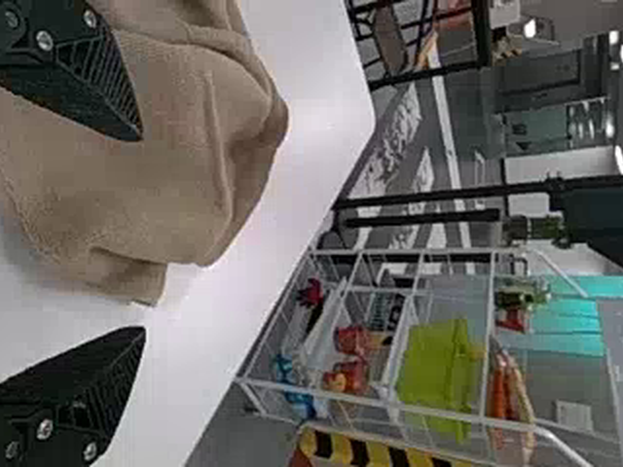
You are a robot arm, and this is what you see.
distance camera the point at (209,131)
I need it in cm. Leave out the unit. 32.8
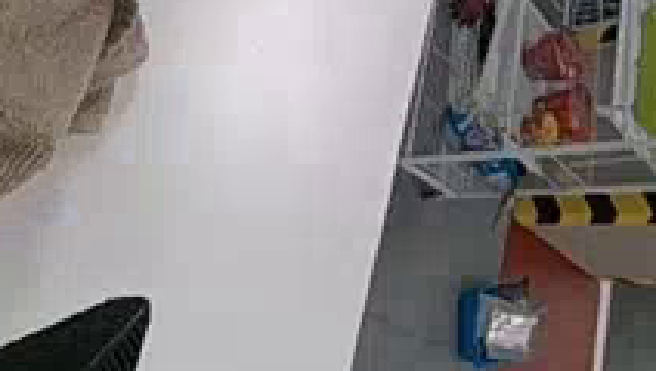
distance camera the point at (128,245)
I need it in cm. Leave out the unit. 35.4
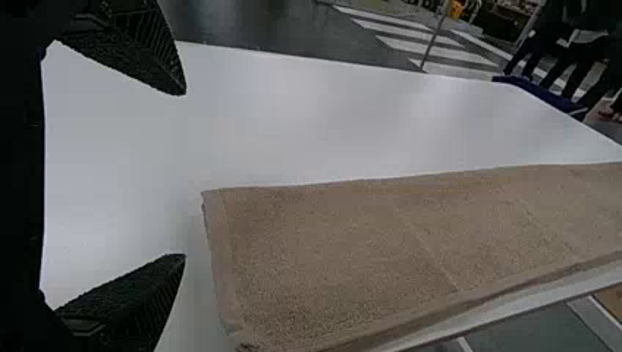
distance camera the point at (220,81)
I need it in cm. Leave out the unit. 51.4
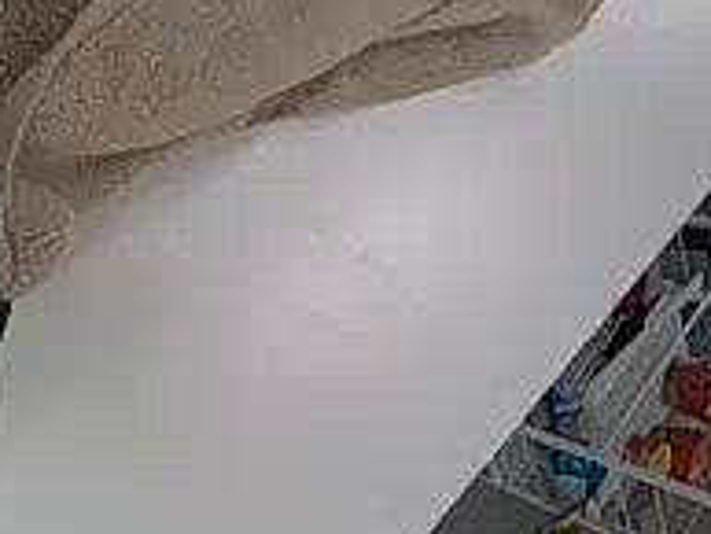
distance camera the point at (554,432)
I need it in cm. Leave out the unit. 167.1
